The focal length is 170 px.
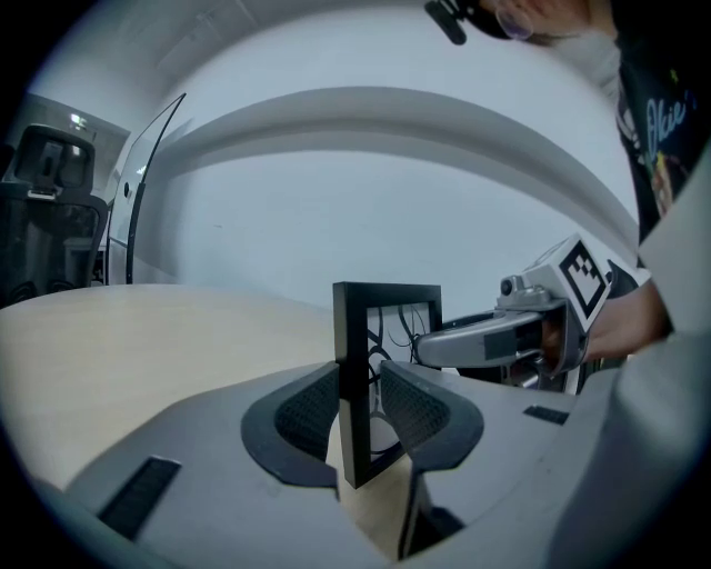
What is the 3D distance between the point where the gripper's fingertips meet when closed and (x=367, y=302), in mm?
41

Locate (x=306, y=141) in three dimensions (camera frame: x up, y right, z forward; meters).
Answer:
(0.546, -0.194, 0.515)

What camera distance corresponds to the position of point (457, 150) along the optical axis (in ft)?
1.40

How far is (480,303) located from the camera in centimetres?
46.8

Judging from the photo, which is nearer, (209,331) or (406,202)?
(209,331)

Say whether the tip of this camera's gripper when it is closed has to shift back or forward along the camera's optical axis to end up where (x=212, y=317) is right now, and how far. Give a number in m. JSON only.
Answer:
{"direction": "forward", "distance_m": 0.197}

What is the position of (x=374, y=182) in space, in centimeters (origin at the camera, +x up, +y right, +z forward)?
(32.5, 5.8, 48.9)

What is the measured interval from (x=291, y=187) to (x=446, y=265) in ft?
1.94

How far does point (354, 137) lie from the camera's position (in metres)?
0.48

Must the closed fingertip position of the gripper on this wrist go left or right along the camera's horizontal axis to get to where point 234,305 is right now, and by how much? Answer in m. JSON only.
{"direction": "left", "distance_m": 0.348}

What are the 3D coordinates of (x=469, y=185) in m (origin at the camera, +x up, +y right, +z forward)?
(0.319, 0.362, 0.435)

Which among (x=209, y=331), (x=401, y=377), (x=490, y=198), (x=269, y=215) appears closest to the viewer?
(x=401, y=377)

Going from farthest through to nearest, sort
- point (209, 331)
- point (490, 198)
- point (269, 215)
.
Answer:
point (269, 215)
point (490, 198)
point (209, 331)

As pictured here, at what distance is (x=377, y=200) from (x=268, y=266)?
0.44 metres

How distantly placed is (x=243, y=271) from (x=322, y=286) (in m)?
0.35

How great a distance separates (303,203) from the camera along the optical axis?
0.54 meters

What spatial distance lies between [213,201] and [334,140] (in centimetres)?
61.7

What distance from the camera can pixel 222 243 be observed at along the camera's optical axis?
1.983 feet

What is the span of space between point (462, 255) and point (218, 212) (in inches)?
39.03

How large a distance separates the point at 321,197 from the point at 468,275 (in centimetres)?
53.9

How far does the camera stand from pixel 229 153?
0.58 metres

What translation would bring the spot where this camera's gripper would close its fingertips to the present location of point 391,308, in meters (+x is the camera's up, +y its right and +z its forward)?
(0.035, 0.018, 0.015)

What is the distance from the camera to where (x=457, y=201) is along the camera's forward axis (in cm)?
45.0

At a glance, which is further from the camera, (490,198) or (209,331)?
(490,198)

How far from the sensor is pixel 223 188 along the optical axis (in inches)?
23.21

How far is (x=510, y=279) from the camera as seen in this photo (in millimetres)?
141

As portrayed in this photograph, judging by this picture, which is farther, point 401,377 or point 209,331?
point 209,331
